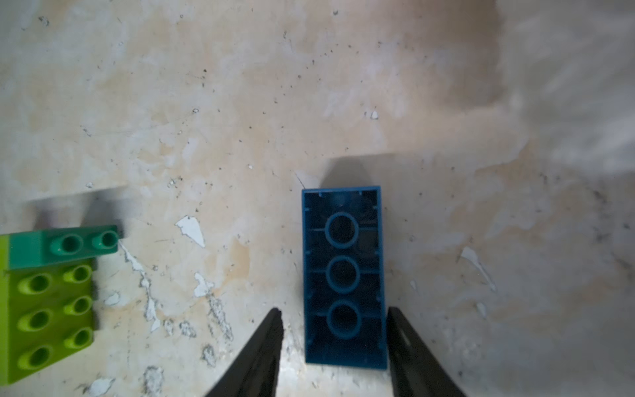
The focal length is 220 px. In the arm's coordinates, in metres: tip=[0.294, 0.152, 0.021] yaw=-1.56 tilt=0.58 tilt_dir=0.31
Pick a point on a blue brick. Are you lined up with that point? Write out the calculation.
Blue brick: pixel (345, 316)
Going straight down, the gripper lands at: (329, 320)
Error right in the picture ≈ 0.007 m
Error up in the picture ≈ 0.002 m
Picture right, in the arm's axes = (cos(yaw), sin(yaw)) = (cos(-1.56), sin(-1.56)) = (0.011, -1.000)
Picture up, in the arm's axes = (-sin(yaw), cos(yaw)) = (1.000, 0.011)
Move = error right * picture right + error up * picture up = 0.007 * (0.011, -1.000) + 0.002 * (1.000, 0.011) = (0.002, -0.007) m
Target = tip + move = (0.294, 0.152) + (0.002, -0.007) = (0.296, 0.145) m
Length of the move = sqrt(0.002^2 + (-0.007)^2) = 0.007 m
Lined up (within 0.02 m)? 0.007 < 0.02, so yes
